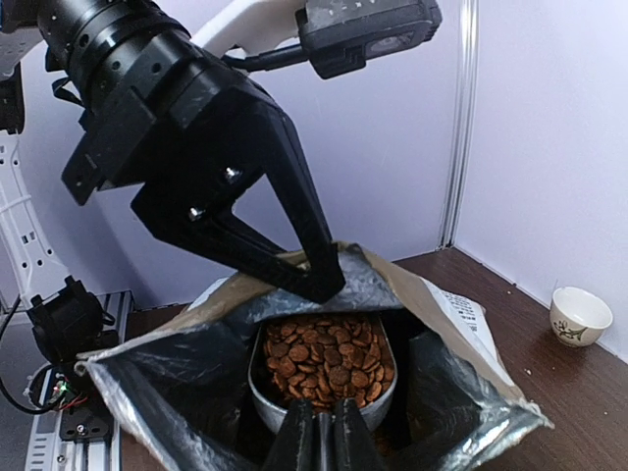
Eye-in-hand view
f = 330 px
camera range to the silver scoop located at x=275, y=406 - 10.9 centimeters.
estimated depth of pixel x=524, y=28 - 48.5 centimeters.
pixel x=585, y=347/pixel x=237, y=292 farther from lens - Pixel x=585, y=347.
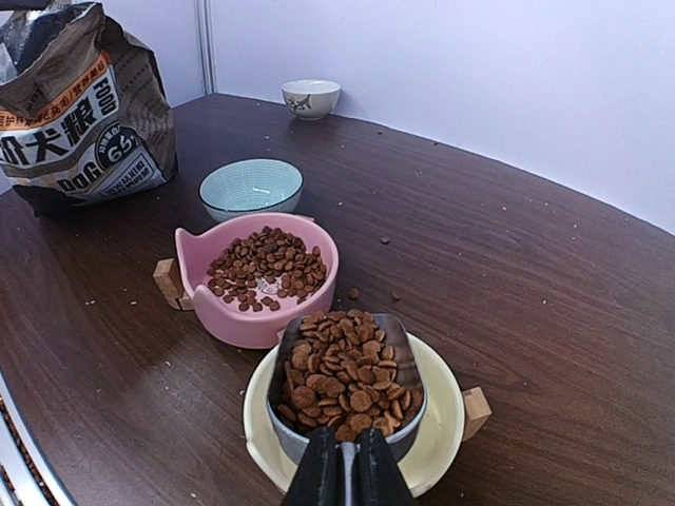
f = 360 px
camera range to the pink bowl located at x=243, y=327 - 23.7 centimeters.
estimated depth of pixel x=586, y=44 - 41.4 centimeters.
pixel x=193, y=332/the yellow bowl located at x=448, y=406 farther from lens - Pixel x=193, y=332.
